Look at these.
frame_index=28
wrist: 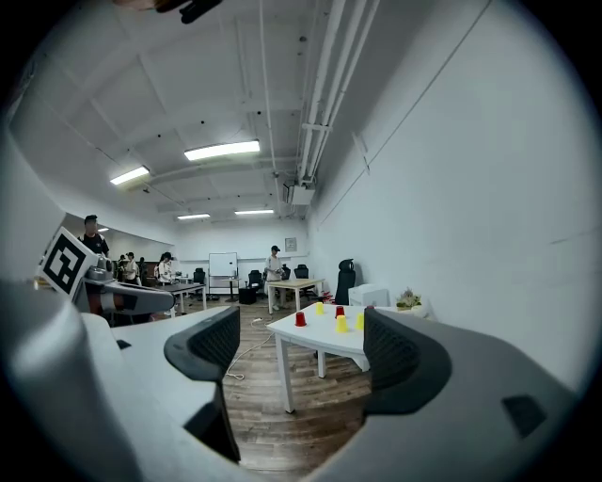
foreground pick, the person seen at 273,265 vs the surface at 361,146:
The surface at 361,146
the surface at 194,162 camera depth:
9.0 feet
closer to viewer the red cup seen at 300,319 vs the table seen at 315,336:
The table
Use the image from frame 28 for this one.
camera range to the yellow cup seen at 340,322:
2.2 feet
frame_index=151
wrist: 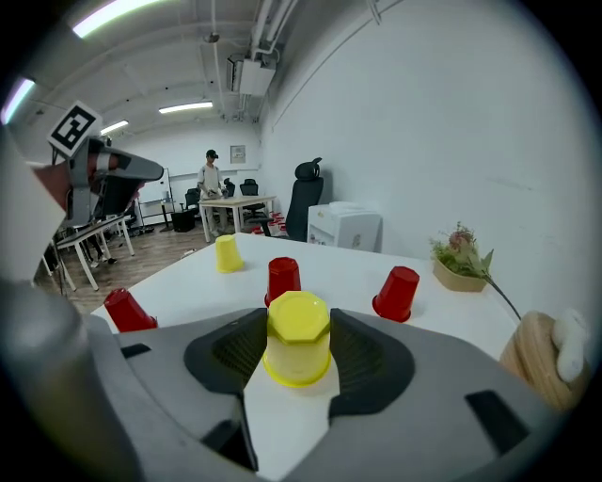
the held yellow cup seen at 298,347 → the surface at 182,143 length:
17.7 feet
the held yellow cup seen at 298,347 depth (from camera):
0.3 feet
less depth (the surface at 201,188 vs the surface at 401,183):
The surface at 401,183
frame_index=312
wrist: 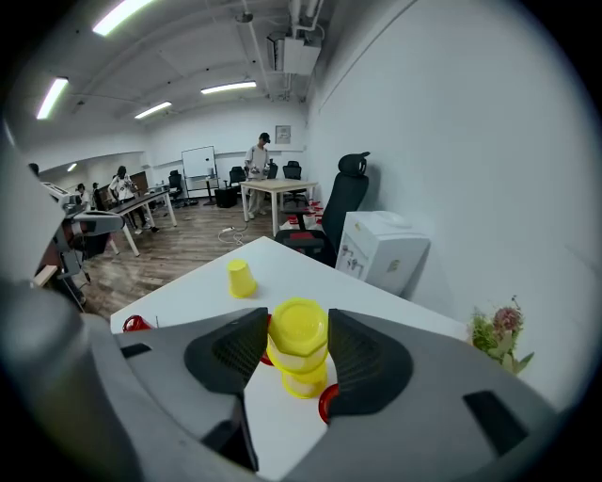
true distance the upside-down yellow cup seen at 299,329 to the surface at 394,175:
3.0 feet
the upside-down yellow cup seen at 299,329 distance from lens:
0.3 feet
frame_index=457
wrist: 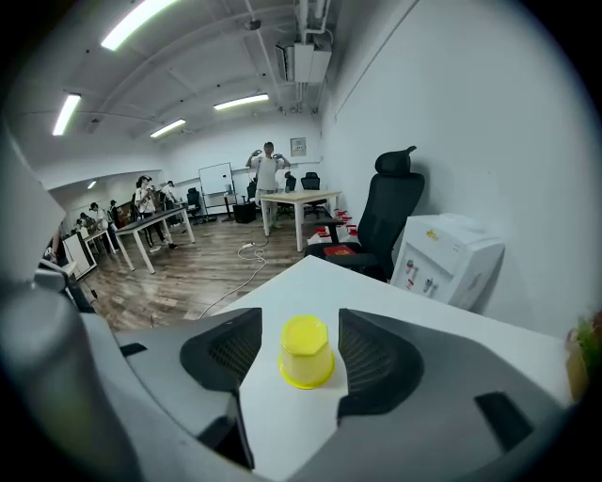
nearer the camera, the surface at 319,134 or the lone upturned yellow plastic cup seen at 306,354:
The lone upturned yellow plastic cup seen at 306,354
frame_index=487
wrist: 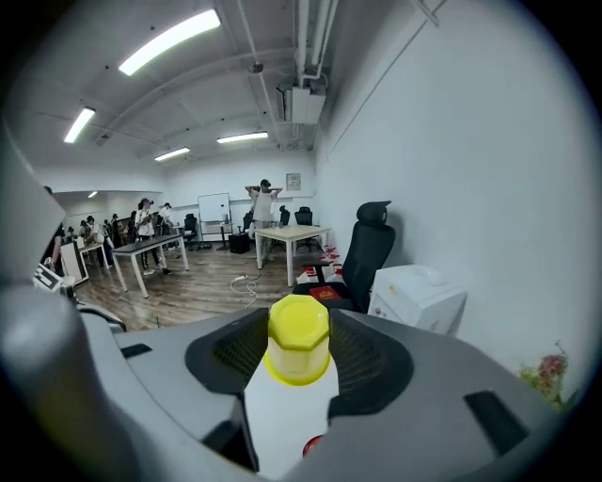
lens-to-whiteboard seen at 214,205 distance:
14.3 feet
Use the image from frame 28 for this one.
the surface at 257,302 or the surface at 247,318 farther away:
The surface at 257,302
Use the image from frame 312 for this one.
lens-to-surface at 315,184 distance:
7.9 feet
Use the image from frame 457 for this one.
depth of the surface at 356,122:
4.5 feet
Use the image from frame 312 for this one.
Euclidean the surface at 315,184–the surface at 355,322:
8.3 feet
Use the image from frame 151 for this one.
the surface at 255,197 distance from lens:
7.9 feet
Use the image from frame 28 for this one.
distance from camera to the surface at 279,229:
19.1 feet
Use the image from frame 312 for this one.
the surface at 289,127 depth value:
12.1 feet
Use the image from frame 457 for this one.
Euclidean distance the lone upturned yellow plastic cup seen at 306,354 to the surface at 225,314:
0.3 feet
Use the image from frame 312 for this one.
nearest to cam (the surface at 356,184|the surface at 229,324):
The surface at 229,324
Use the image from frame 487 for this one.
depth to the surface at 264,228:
9.0 feet
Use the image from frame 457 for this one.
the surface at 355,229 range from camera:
4.3 feet
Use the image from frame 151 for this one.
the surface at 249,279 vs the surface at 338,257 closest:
The surface at 249,279
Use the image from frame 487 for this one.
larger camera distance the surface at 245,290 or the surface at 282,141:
The surface at 282,141
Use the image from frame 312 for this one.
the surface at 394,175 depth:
2.2 feet
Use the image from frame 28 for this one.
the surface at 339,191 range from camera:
7.7 feet
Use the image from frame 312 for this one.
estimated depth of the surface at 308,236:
3.8 feet
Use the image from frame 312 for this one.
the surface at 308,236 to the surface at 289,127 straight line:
13.8 feet
